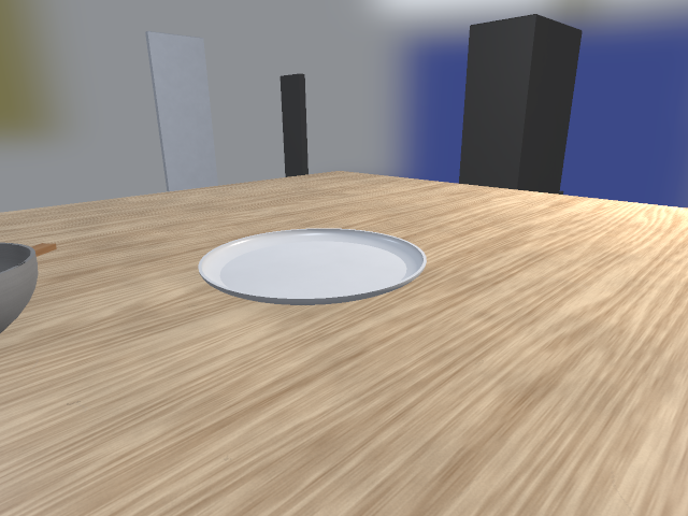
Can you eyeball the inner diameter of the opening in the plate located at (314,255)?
Roughly 0.17 m
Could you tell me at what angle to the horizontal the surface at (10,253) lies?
Roughly 86°
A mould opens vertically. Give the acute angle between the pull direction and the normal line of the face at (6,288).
Roughly 82°
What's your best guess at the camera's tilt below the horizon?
Roughly 18°
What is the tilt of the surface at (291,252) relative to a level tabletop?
Roughly 0°
